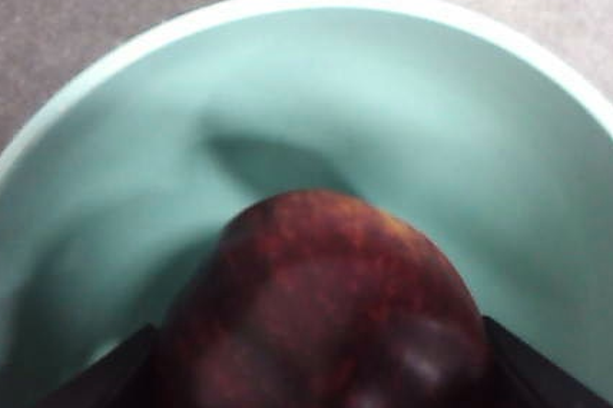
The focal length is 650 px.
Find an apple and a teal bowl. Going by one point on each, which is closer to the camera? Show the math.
Apple: at (321, 354), depth ≈ 9.2 cm
Teal bowl: at (401, 100), depth ≈ 12.7 cm
Compare the depths: 9.2 < 12.7
Closer to the camera: apple
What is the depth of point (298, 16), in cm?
9.6
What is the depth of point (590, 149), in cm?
10.6
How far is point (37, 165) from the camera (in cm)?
9.6
